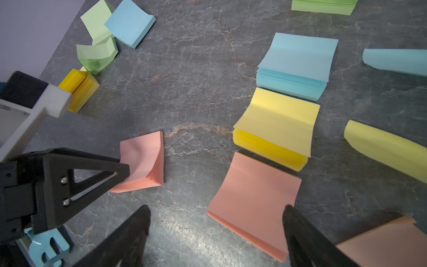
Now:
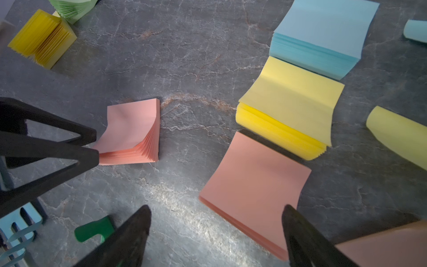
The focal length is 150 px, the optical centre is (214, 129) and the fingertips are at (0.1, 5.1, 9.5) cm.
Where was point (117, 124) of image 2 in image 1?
[130, 155]
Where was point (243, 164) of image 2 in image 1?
[243, 180]
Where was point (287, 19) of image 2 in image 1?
[269, 56]
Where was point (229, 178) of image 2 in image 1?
[233, 194]
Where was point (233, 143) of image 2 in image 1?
[233, 162]
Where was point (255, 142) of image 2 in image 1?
[252, 159]
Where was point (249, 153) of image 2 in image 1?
[248, 169]
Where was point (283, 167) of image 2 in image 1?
[278, 179]
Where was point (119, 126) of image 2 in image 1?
[131, 157]
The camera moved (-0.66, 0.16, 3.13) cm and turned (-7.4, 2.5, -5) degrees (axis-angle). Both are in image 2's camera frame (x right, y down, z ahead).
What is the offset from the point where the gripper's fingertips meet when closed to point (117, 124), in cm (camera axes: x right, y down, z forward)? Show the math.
Match in image 1: (130, 155)
Lens distortion: small
With the camera's turn undone = (130, 155) rotated by (7.4, -2.5, 5) degrees = (121, 128)
Disparity in x = 121 - 117 = 4 px, too small to triangulate
Depth: about 20.5 cm
Right of the camera = (x - centre x) * depth / focal length = (117 - 214) * 20.5 / 150 = -13.3 cm
Down from the camera = (y - centre y) * depth / focal length = (124 - 129) * 20.5 / 150 = -0.7 cm
Offset = (right, down, depth) - fingertips = (-13.3, -0.7, 20.5) - (0.1, 5.1, 9.5) = (-13.4, -5.8, 11.0) cm
Between the fingers? no
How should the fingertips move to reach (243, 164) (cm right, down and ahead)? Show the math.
Match in image 1: (243, 180)
Lens distortion: small
With the camera's turn undone = (243, 180) rotated by (7.4, -2.5, 5) degrees = (232, 161)
Disparity in x = 232 - 243 = -11 px
Pixels from centre = 232 - 214 = 18 px
Depth = (focal length * move right - pixels from centre * move ahead) / disparity = (150 * (-0.66) - 18 * 3.13) / (-11) = (-99 - 56.34) / (-11) = -155.34 / (-11) = 14.1 cm
Right of the camera: about 2.7 cm
Down from the camera: about 3.1 cm
Offset = (right, down, depth) - fingertips = (2.7, 3.1, 14.1) - (0.1, 5.1, 9.5) = (2.6, -2.0, 4.6) cm
Between the fingers? no
